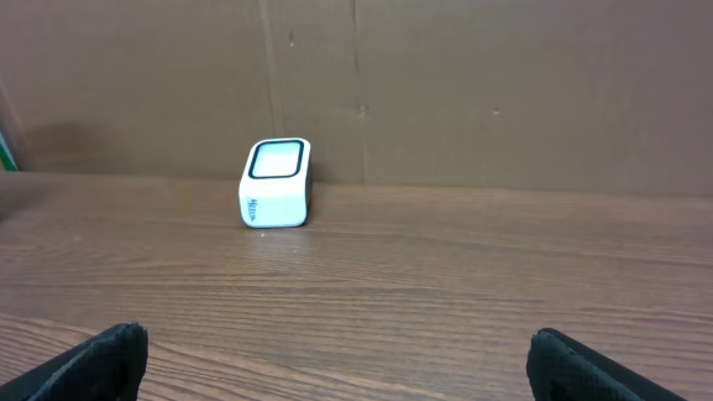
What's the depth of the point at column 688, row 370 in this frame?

The point at column 688, row 370 sits about 0.303 meters away.

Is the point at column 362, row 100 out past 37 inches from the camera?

No.

